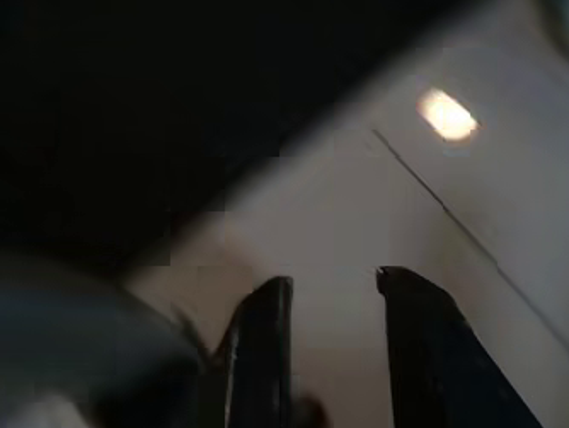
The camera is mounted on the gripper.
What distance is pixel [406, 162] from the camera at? About 33.3 inches
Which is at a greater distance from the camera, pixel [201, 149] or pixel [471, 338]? Pixel [201, 149]
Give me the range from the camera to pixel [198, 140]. About 38.4 inches
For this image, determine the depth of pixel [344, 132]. About 35.1 inches
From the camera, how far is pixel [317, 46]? About 37.5 inches
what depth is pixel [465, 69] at About 33.7 inches
